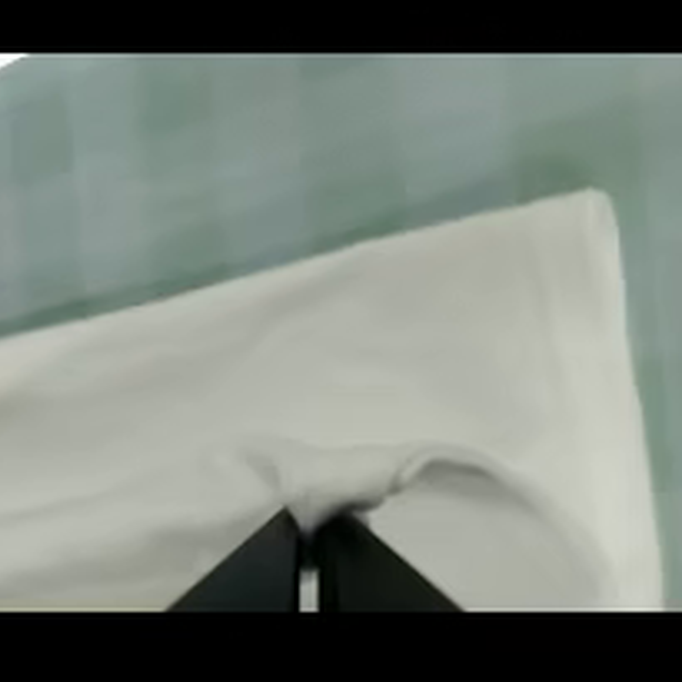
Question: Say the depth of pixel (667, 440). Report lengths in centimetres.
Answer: Roughly 24.4 centimetres

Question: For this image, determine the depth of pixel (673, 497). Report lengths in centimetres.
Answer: Roughly 24.3 centimetres

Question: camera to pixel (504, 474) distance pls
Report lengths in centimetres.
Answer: Roughly 25.3 centimetres

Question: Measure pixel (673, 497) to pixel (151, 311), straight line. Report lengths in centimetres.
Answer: Roughly 21.1 centimetres

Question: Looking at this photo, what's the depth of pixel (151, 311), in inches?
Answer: Roughly 12.7 inches

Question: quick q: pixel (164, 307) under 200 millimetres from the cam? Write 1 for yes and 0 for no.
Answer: 0

